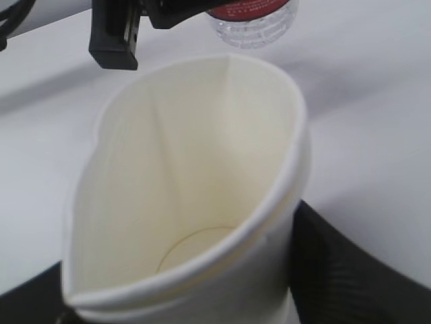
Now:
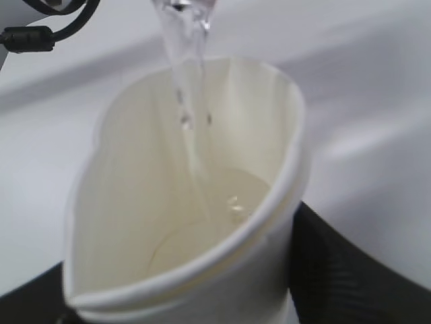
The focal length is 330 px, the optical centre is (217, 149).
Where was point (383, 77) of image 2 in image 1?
[343, 67]
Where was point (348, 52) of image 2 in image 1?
[310, 49]
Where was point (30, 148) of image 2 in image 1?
[3, 156]
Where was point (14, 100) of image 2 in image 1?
out of view
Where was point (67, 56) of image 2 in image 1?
[38, 70]
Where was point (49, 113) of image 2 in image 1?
[22, 123]
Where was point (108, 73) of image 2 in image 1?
[81, 83]
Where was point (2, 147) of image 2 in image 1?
out of view
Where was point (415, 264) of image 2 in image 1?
[384, 221]
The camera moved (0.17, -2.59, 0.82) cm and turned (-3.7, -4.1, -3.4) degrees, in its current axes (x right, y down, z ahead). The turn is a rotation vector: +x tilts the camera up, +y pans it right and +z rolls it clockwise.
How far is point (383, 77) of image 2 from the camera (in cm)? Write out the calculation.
In image 1: (343, 67)
Lens distortion: small
Corrected for the turn = (343, 67) rotated by (3.7, 4.1, 3.4) degrees = (379, 50)
Parallax in y = 50 - 77 = -27 px
Pixels from centre = 50 - 149 = -99 px
Depth = (focal length * move down - pixels from centre * move ahead) / parallax = (330 * (-2.59) - (-99) * 0.82) / (-27) = (-854.7 - (-81.18)) / (-27) = -773.52 / (-27) = 28.6 cm
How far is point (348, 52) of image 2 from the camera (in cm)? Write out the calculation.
In image 1: (310, 49)
Lens distortion: small
Corrected for the turn = (310, 49) rotated by (3.7, 4.1, 3.4) degrees = (345, 29)
Parallax in y = 29 - 52 = -23 px
Pixels from centre = 29 - 149 = -120 px
Depth = (focal length * move down - pixels from centre * move ahead) / parallax = (330 * (-2.59) - (-120) * 0.82) / (-23) = (-854.7 - (-98.4)) / (-23) = -756.3 / (-23) = 32.9 cm
